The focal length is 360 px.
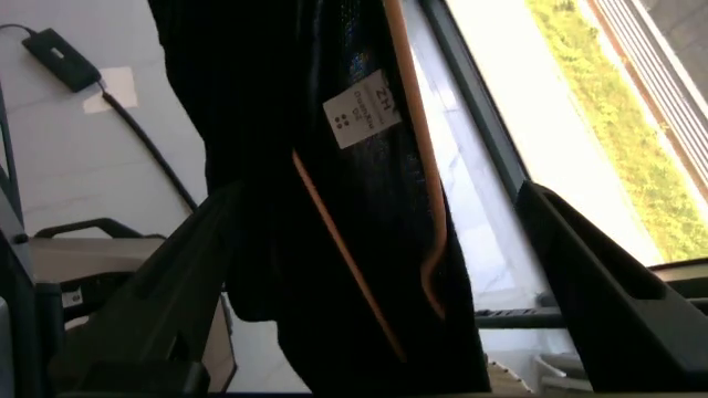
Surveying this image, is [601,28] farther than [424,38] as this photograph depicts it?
Yes

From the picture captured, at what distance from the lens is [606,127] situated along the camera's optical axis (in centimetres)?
184.0

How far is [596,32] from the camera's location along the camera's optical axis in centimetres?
181.3

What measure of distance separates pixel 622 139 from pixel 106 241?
2192 mm

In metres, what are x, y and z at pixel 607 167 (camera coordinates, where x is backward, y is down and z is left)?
(-1.854, -0.162, -1.338)

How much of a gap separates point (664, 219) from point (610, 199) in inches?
9.21

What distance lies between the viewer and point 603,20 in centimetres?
178.8

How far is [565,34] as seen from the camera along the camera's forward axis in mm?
1912

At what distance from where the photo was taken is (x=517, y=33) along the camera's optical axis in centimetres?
206.0

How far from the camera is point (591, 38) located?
1835mm

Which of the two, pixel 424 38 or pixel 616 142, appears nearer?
pixel 424 38

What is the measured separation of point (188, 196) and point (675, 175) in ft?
6.83

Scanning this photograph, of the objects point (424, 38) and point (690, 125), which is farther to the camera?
point (690, 125)

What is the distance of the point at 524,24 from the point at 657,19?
2.010 ft

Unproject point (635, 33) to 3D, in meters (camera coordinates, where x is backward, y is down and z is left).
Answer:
(-1.701, -0.790, -1.364)

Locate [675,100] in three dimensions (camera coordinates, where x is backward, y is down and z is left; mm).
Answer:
(-1627, -451, -1488)

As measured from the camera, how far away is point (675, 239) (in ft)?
5.47

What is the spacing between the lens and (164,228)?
1008mm

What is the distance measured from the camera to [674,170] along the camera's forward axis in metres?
1.66

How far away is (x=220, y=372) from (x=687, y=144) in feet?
6.89

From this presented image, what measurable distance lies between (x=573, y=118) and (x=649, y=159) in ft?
1.33
